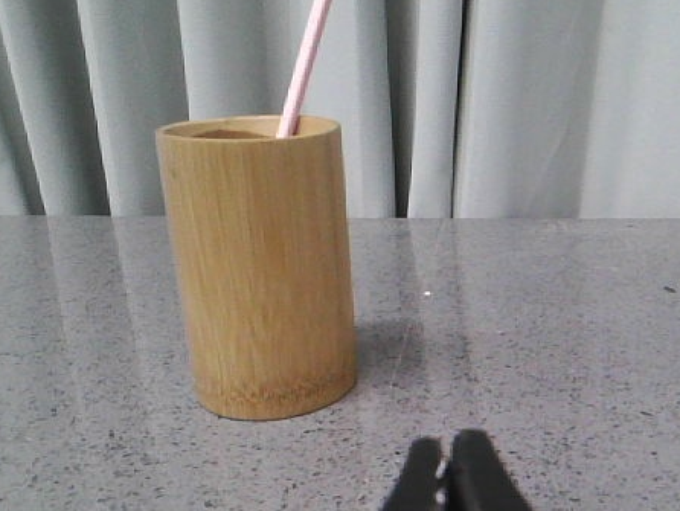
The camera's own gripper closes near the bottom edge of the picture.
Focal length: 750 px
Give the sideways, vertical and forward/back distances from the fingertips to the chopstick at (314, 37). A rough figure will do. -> 69 mm to the left, 55 mm up and 293 mm forward to get there.
